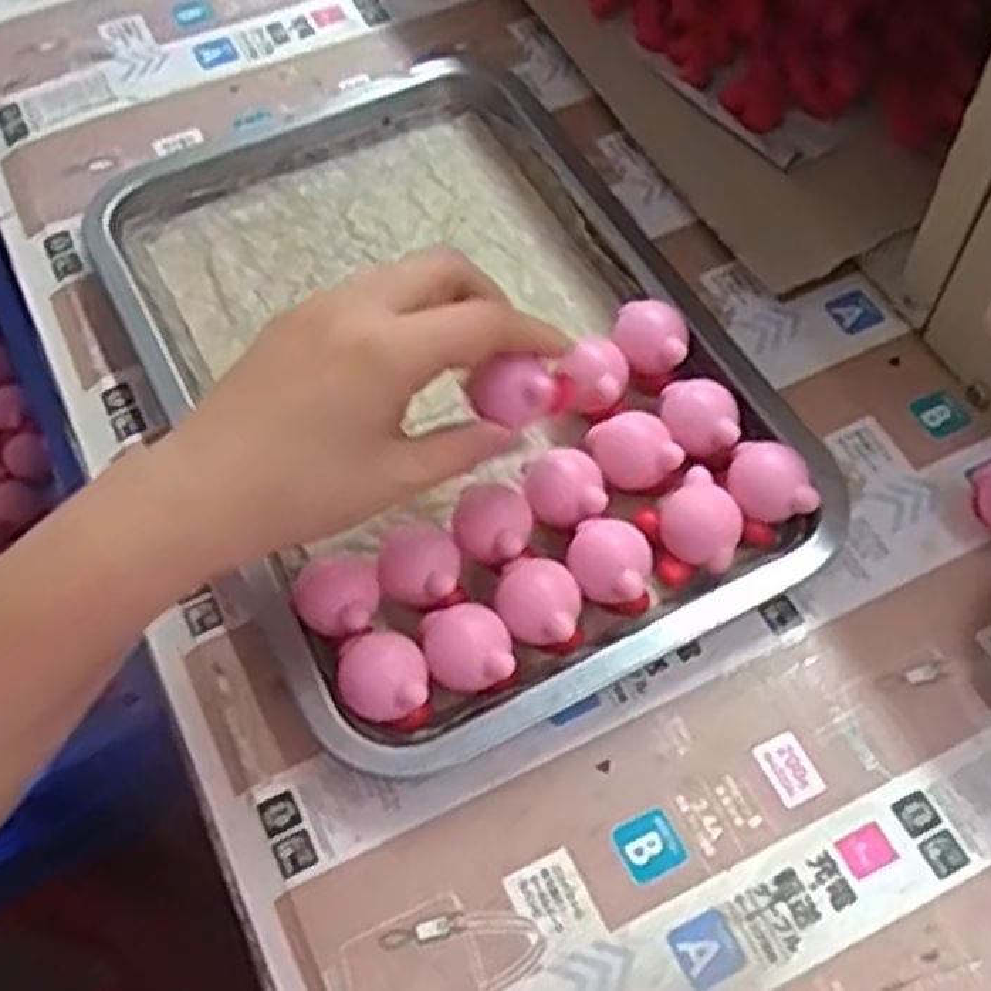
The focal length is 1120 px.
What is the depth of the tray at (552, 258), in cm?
46.1
